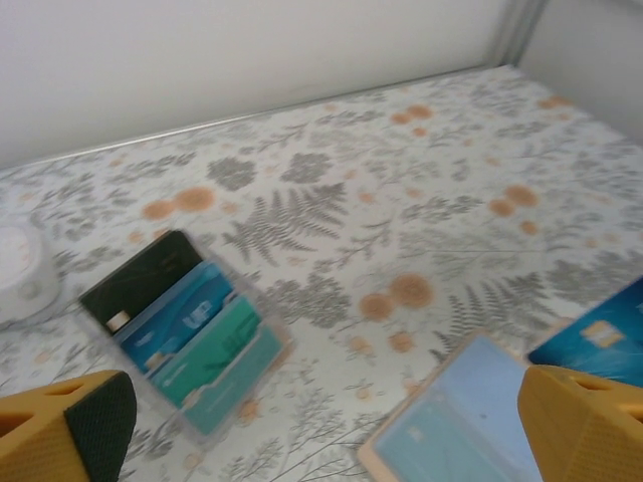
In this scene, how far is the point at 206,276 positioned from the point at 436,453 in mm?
212

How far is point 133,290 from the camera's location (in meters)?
0.284

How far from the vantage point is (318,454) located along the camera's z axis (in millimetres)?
281

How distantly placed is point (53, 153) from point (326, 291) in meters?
0.418

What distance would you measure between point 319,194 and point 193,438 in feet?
0.918

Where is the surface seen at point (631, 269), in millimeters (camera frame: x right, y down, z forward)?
(334, 30, 417)

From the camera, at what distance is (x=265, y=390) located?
308 millimetres

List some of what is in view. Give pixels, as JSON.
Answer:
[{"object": "clear card stand", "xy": [191, 336]}]

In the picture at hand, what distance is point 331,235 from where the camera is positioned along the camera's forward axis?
418 millimetres

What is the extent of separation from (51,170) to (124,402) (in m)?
0.466

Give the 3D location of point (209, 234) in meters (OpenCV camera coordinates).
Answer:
(-0.111, -0.007, 0.407)

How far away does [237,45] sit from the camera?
21.19 inches

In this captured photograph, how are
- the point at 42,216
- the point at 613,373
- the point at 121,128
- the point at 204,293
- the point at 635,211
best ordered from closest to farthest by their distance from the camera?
the point at 613,373
the point at 204,293
the point at 42,216
the point at 635,211
the point at 121,128

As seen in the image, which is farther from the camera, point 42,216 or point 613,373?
point 42,216

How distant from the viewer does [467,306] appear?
1.221ft

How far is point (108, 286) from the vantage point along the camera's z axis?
10.79 inches

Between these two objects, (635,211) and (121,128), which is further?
(121,128)

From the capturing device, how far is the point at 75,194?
1.418 feet
